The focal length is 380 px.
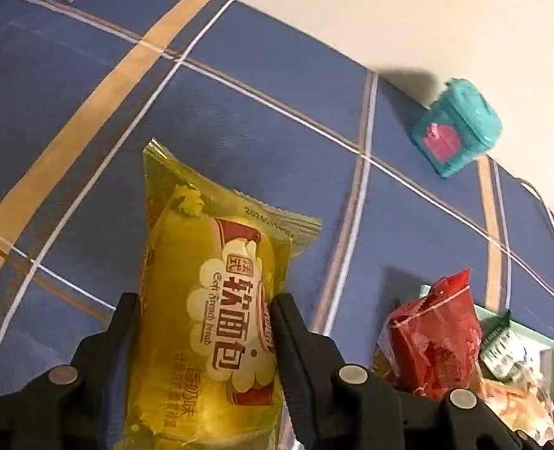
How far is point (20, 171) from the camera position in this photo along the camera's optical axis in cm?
21.7

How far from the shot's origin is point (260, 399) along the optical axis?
0.097 m

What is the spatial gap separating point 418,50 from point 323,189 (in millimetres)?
246

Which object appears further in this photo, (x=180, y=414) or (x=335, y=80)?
(x=335, y=80)

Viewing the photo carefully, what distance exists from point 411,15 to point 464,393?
1.415 ft

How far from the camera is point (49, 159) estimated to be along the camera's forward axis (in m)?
0.230

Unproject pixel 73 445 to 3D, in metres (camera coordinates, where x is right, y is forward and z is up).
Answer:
(-0.038, 0.059, -0.046)

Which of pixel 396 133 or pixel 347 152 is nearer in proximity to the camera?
pixel 347 152

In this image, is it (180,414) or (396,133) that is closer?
(180,414)

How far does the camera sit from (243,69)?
1.148ft

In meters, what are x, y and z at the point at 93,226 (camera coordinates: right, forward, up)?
(-0.118, 0.228, -0.002)

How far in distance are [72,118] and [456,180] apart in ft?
1.376

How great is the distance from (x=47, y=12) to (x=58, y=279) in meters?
0.273

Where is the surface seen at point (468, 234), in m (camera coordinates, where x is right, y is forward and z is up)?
(0.221, 0.398, -0.013)

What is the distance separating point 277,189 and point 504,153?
409 millimetres

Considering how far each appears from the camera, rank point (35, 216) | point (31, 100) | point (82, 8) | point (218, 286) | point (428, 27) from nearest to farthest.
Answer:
1. point (218, 286)
2. point (35, 216)
3. point (31, 100)
4. point (82, 8)
5. point (428, 27)

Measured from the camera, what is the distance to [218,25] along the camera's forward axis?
14.45 inches

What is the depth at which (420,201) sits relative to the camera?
1.249ft

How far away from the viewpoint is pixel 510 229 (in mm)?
451

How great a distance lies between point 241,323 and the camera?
98 millimetres

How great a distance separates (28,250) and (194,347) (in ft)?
0.566

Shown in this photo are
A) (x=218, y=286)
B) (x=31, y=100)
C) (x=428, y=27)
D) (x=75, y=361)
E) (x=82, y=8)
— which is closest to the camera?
(x=75, y=361)

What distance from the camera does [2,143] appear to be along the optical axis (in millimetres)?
218
